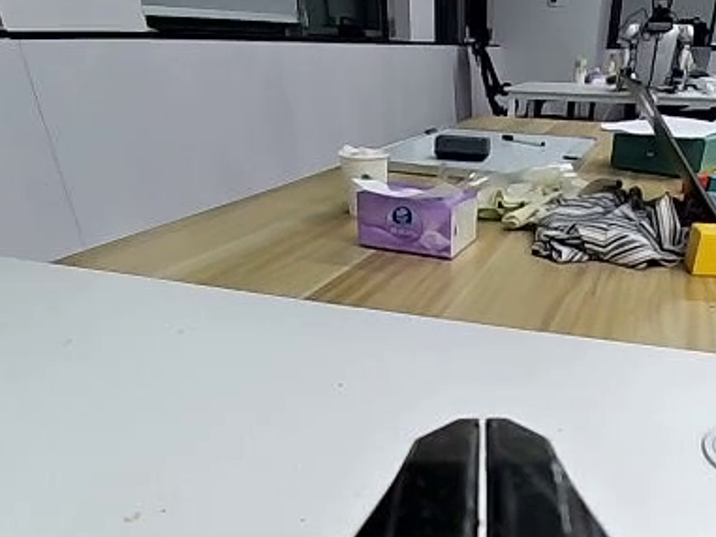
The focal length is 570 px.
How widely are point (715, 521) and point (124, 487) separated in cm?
28.6

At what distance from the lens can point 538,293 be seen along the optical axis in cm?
49.9

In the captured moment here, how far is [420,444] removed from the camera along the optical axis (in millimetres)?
80

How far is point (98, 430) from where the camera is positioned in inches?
13.45

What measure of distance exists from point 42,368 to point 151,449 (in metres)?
0.135

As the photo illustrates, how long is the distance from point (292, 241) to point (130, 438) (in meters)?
0.373

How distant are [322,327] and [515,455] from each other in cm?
36.5

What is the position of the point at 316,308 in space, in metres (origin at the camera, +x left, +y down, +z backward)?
(0.032, 0.033, -0.466)

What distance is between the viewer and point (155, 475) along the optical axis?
299mm

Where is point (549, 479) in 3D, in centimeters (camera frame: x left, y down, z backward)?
(-2.5, 2.7, -6.8)

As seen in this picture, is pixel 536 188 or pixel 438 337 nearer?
pixel 438 337

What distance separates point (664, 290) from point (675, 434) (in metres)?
0.242

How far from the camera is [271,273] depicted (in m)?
0.586

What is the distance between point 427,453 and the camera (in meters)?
0.077

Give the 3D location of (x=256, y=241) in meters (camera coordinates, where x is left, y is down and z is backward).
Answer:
(0.108, -0.026, -0.678)

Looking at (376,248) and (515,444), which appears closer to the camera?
(515,444)

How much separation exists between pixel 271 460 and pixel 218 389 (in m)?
0.083

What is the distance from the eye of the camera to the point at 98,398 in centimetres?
37.2

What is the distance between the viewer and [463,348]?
0.390 metres

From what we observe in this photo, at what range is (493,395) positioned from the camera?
0.334 metres

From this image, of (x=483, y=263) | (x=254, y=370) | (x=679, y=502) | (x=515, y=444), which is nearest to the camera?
(x=515, y=444)

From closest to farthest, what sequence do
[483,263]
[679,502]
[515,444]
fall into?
1. [515,444]
2. [679,502]
3. [483,263]

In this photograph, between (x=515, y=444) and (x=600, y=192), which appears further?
(x=600, y=192)
